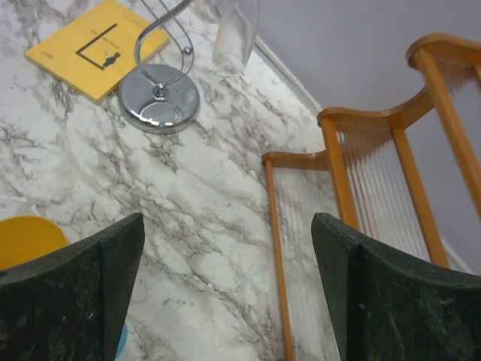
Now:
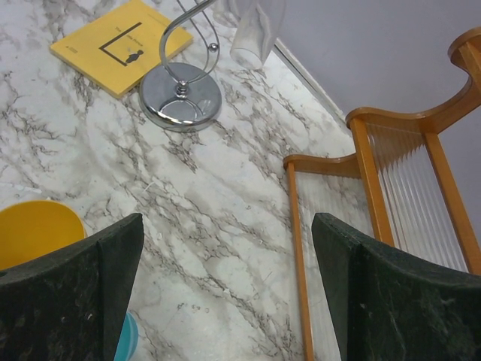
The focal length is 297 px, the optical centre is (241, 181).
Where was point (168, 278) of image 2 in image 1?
[154, 276]
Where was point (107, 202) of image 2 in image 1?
[91, 207]
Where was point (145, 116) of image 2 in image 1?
[125, 119]
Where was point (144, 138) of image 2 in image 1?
[125, 141]
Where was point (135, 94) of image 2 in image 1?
[114, 98]
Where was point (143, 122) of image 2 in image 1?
[124, 125]
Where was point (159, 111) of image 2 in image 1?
[139, 114]
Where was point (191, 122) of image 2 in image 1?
[171, 123]
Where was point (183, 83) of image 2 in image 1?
[161, 85]
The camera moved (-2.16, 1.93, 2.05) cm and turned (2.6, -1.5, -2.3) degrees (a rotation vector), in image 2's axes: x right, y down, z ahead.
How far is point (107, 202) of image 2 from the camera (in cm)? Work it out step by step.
Same point in image 1: (91, 207)
Lens distortion: small
With the camera's turn undone = (91, 207) rotated by (-2.6, 1.5, 2.3) degrees = (99, 214)
Parallax in y = 214 − 202 = 12 px
Pixels from centre = 214 − 181 = 33 px
Depth = (focal length × move down − pixels from centre × move ahead) / parallax = (297 × 1.93 − 33 × 2.05) / 12 = (573.21 − 67.65) / 12 = 505.56 / 12 = 42.1 cm
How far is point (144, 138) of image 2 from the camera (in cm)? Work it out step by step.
Same point in image 1: (125, 141)
Lens distortion: small
With the camera's turn undone = (125, 141) rotated by (-2.6, 1.5, 2.3) degrees = (136, 151)
Parallax in y = 151 − 138 = 13 px
Pixels from centre = 151 − 181 = -30 px
Depth = (focal length × move down − pixels from centre × move ahead) / parallax = (297 × 1.93 − (-30) × 2.05) / 13 = (573.21 − (-61.5)) / 13 = 634.71 / 13 = 48.8 cm
